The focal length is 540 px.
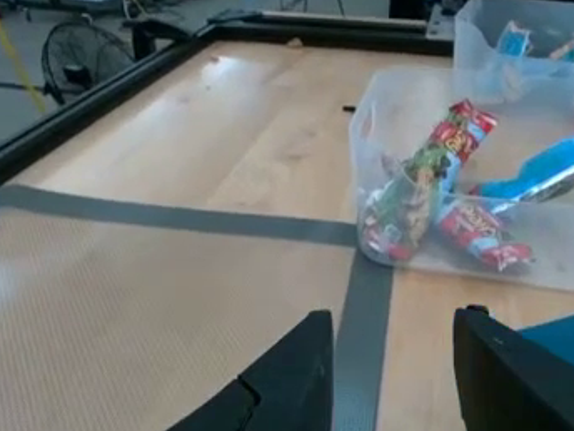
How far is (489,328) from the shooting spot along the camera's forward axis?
0.289ft

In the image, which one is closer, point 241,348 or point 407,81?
point 241,348

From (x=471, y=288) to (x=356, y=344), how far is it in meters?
0.082

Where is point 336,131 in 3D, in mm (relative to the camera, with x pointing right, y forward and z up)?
(47, 498, 77)

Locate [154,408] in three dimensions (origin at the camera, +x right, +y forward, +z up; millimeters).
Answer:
(-61, 254, -89)

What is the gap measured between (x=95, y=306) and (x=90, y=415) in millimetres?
76

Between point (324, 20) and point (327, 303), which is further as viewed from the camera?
point (324, 20)

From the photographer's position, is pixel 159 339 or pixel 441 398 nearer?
pixel 441 398

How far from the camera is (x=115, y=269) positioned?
0.342m

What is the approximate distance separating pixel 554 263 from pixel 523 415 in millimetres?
253

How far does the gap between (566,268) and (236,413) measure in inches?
11.08

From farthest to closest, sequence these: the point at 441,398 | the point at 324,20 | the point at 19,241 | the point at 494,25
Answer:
the point at 324,20, the point at 494,25, the point at 19,241, the point at 441,398

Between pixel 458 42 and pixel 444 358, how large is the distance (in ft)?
1.166

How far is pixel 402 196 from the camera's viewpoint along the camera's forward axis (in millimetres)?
297

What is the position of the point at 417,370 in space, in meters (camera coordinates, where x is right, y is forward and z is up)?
(0.066, 0.261, -0.077)

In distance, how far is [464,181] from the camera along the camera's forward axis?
1.370ft

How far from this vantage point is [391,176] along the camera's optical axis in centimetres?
29.2

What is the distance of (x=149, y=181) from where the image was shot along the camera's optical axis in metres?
0.433

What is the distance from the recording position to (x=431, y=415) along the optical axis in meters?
0.240

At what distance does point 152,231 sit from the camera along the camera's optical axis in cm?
37.4

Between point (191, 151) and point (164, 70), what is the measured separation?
0.214m

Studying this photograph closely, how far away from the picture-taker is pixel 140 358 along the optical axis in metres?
0.281

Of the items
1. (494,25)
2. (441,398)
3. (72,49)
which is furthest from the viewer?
(72,49)
